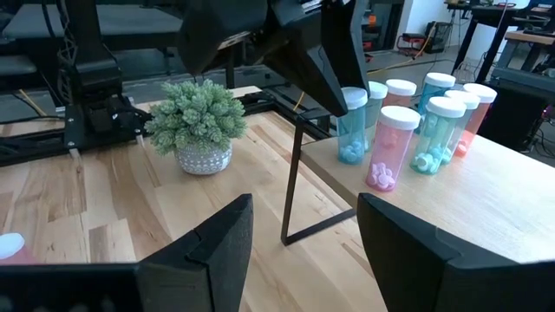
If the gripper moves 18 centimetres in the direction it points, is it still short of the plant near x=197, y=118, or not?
Yes
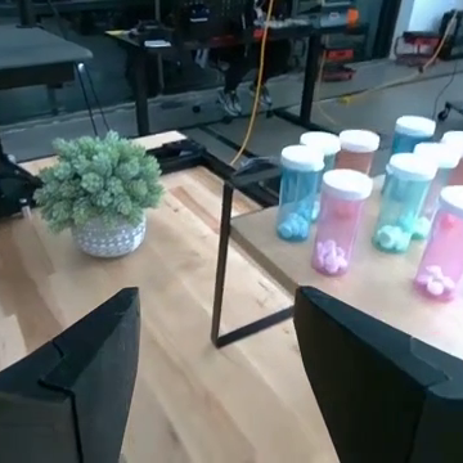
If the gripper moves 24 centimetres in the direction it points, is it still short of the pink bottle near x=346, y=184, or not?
No
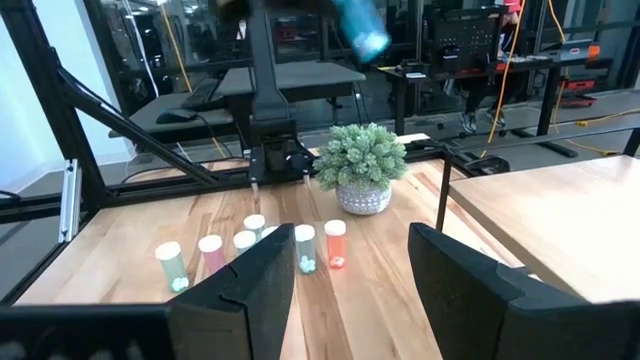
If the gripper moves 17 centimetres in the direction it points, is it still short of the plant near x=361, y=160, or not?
Yes
